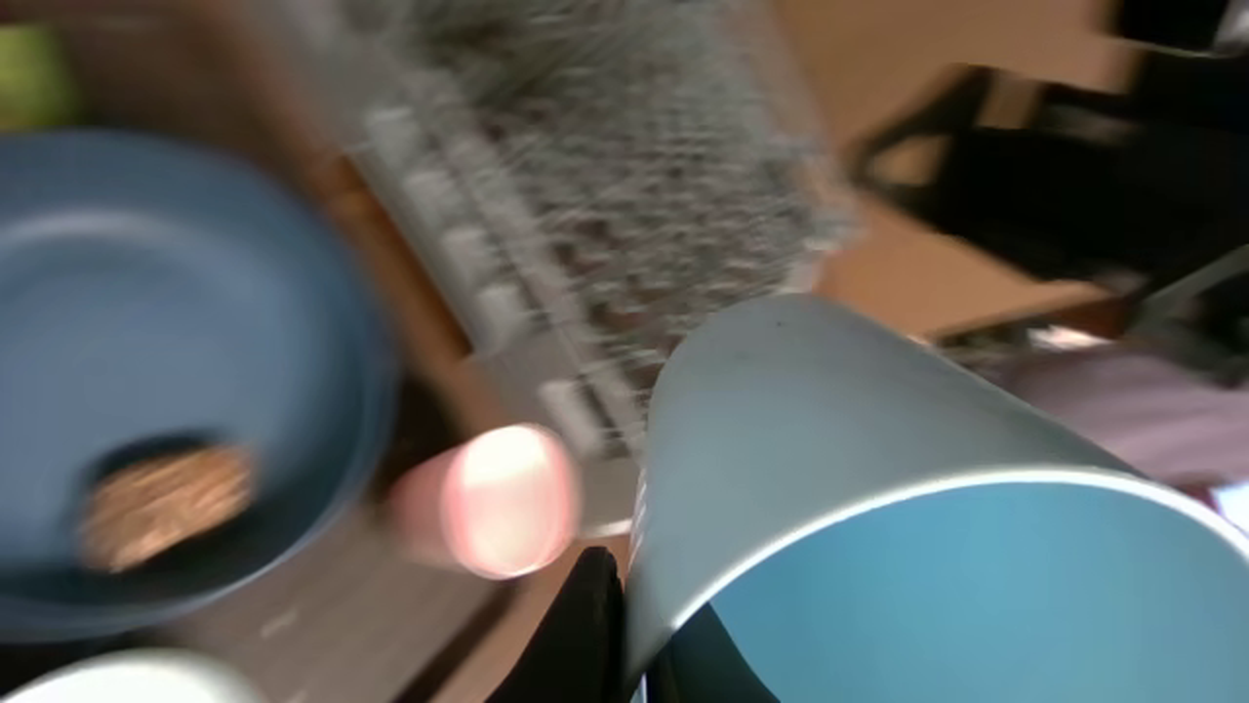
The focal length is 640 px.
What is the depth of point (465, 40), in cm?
48.2
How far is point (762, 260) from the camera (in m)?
0.703
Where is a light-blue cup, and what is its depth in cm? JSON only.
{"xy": [922, 553], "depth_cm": 12.7}
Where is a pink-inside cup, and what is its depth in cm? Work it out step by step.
Pixel: (488, 500)
Opposite edges: (462, 446), (522, 573)
Span in the image = √((522 − 462)² + (573 − 446)²) = 140 px
True span ≈ 7.3 cm
Distance = focal length × true span / span in the image = 640 × 7.3 / 140 = 33.4 cm
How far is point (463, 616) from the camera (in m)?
0.387
